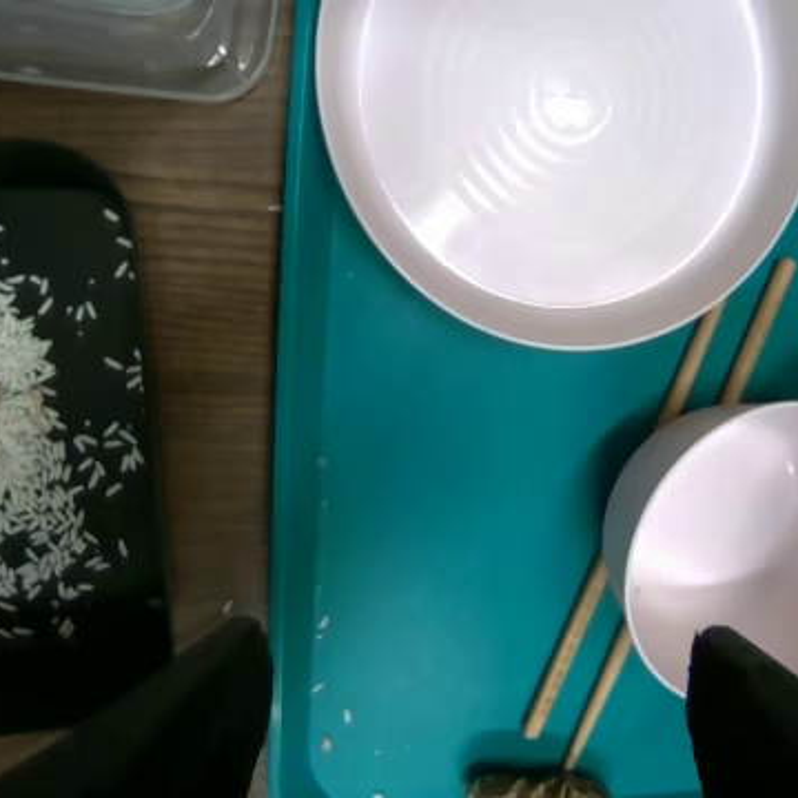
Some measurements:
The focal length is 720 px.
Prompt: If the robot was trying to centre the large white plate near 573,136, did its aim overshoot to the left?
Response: yes

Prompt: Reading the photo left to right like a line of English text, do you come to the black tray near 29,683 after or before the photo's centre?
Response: before

